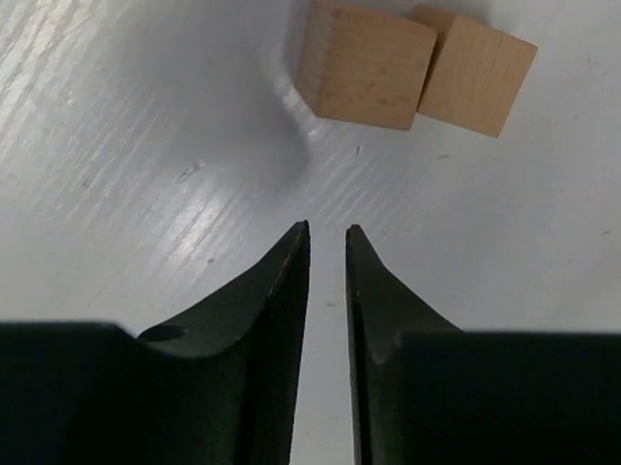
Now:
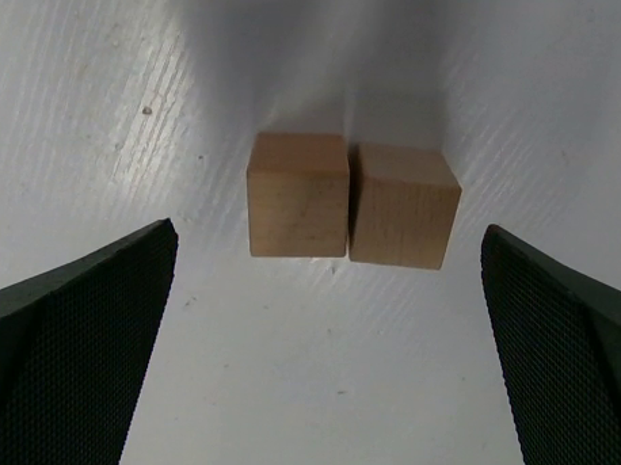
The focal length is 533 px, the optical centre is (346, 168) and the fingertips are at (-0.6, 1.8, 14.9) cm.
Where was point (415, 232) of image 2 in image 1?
[487, 88]
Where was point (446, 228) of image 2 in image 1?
[515, 88]
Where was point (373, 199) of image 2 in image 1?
[457, 43]
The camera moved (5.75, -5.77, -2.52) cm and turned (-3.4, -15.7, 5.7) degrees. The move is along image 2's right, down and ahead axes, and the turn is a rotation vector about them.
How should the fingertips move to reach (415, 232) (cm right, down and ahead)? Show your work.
Same point in image 1: (487, 88)
Lens distortion: small
Without the rotation = (487, 88) rotated by (3.4, 15.7, -5.7) degrees = (651, 20)
Disparity in x = 651 - 415 = 236 px
Pixels from centre = 651 - 346 = 305 px
Depth = (focal length · move right - pixels from centre · move ahead) / disparity = (533 · 5.75 - 305 · (-2.52)) / 236 = (3064.75 - (-768.6)) / 236 = 3833.35 / 236 = 16.2 cm
Right of the camera = (x - centre x) · depth / focal length = (415 - 346) · 16.2 / 533 = 2.1 cm
Down from the camera = (y - centre y) · depth / focal length = (232 - 168) · 16.2 / 533 = 1.9 cm
Offset = (right, down, depth) - fingertips = (2.1, 1.9, 16.2) - (-0.6, 1.8, 14.9) = (2.7, 0.1, 1.3) cm
Between the fingers? maybe
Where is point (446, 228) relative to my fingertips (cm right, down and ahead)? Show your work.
Same point in image 1: (515, 88)
Lens distortion: small
Without the rotation = (515, 88) rotated by (3.4, 15.7, -5.7) degrees = (687, 15)
Disparity in x = 687 - 446 = 241 px
Pixels from centre = 687 - 346 = 341 px
Depth = (focal length · move right - pixels from centre · move ahead) / disparity = (533 · 5.75 - 341 · (-2.52)) / 241 = (3064.75 - (-859.32)) / 241 = 3924.07 / 241 = 16.3 cm
Right of the camera = (x - centre x) · depth / focal length = (446 - 346) · 16.3 / 533 = 3.1 cm
Down from the camera = (y - centre y) · depth / focal length = (228 - 168) · 16.3 / 533 = 1.8 cm
Offset = (right, down, depth) - fingertips = (3.1, 1.8, 16.3) - (-0.6, 1.8, 14.9) = (3.7, 0.0, 1.4) cm
Between the fingers? maybe
